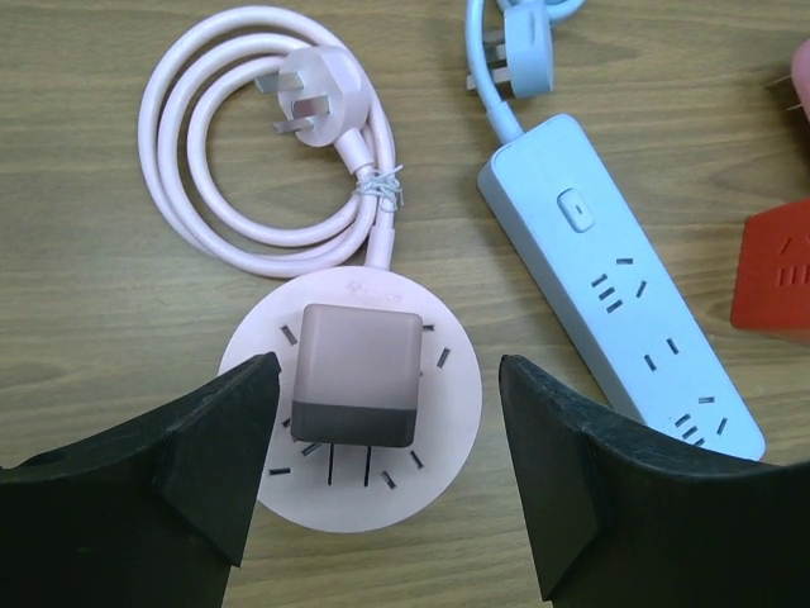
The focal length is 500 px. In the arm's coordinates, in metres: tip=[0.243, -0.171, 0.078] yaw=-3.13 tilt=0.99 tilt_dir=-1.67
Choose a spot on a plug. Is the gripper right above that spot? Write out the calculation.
Plug: pixel (322, 85)
Where the gripper would land: (382, 364)
Gap right in the image ≈ -0.021 m
Gap up in the image ≈ 0.104 m
Image right, in the arm's axes = (cos(yaw), sin(yaw)) = (cos(-3.13), sin(-3.13)) = (-1.000, -0.012)
Image up, in the arm's axes = (-sin(yaw), cos(yaw)) = (0.012, -1.000)
Move = gap right × image right + gap up × image up = -0.021 × (-1.000, -0.012) + 0.104 × (0.012, -1.000) = (0.022, -0.104) m
Goal = tip + move = (0.243, -0.171) + (0.022, -0.104) = (0.265, -0.275) m
Distance to move = √(0.022² + (-0.104)²) = 0.106 m
Lined up (within 0.02 m)? 0.106 ≥ 0.02, so no
